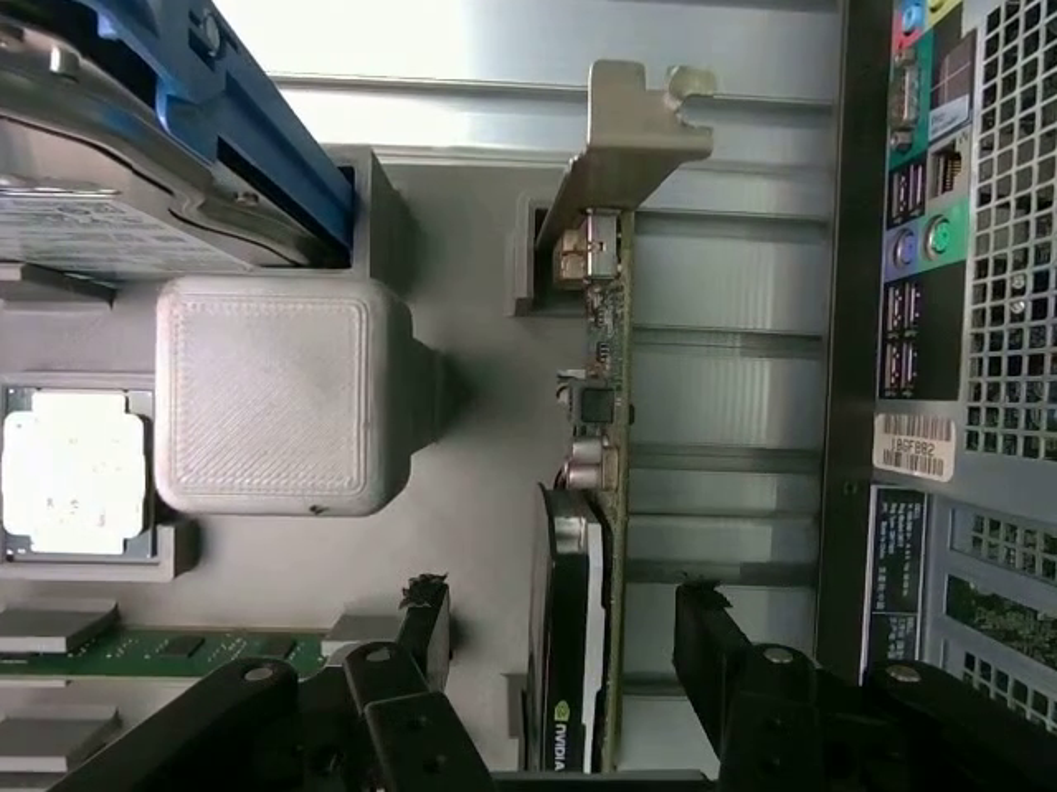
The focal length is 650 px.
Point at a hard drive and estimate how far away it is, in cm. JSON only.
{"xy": [99, 215], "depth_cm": 12.4}
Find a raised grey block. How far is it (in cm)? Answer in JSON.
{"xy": [271, 398], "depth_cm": 7.5}
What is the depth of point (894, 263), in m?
0.199
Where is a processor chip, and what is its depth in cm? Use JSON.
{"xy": [75, 471], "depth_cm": 19.8}
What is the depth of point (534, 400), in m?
0.219
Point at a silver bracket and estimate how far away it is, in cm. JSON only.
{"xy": [626, 142], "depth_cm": 9.6}
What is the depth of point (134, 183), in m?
0.107
